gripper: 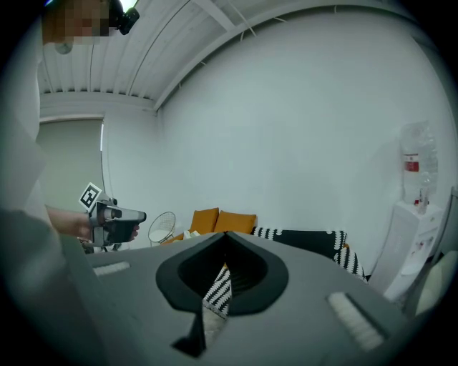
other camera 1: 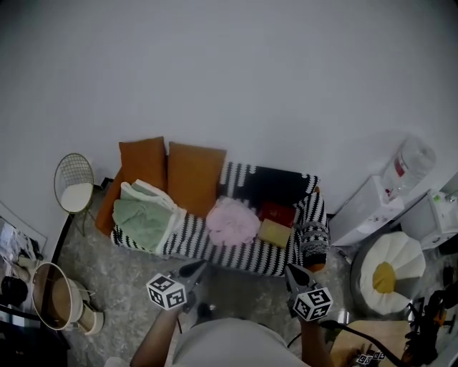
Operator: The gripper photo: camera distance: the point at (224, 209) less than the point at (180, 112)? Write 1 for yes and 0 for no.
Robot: 1
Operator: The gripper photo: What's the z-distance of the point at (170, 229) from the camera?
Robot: 1.96 m.
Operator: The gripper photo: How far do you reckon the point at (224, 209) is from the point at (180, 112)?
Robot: 1.81 m.
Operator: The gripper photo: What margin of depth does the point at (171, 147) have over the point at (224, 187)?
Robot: 0.61 m.
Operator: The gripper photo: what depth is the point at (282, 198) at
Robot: 0.94 m.
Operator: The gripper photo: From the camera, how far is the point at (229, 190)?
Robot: 1.29 m.
